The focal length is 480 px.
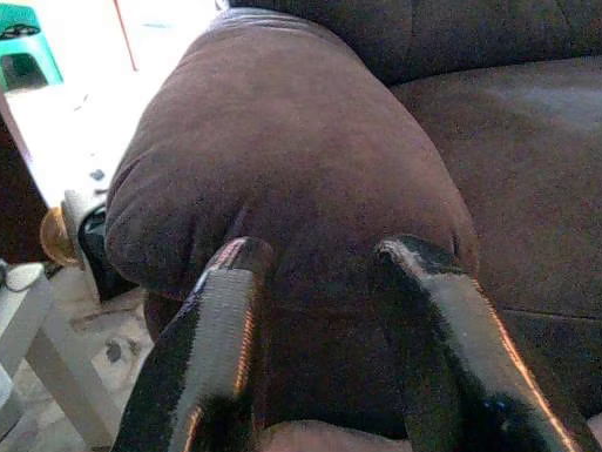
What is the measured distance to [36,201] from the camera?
3.333 ft

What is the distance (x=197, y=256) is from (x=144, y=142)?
0.100m

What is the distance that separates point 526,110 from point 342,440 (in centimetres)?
41.5

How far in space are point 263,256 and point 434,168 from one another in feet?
0.922

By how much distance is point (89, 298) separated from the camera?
1009 millimetres

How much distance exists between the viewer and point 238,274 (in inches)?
2.98

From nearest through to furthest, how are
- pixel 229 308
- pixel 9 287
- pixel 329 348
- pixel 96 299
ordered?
1. pixel 229 308
2. pixel 329 348
3. pixel 9 287
4. pixel 96 299

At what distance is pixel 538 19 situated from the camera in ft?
2.417

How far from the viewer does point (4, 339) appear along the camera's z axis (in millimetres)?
510

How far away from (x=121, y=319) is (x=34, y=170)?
1.213 ft

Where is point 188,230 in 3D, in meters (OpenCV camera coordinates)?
(-0.067, 0.003, 0.282)

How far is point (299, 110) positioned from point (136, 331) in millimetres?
728

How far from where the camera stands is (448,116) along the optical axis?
0.581 m

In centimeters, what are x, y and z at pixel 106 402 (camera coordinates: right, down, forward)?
(-30.1, 27.2, 72.9)

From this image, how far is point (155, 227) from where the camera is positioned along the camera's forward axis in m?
0.284

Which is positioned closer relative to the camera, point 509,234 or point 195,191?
point 195,191

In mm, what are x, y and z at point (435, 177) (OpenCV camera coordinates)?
(94, -34, 333)

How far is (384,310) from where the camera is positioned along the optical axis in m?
0.099

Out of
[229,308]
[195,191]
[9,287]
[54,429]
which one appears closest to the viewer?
[229,308]

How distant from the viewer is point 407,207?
0.300 m

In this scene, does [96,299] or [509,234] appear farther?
[96,299]

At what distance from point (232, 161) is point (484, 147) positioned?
0.319 m

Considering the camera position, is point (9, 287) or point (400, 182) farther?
point (9, 287)
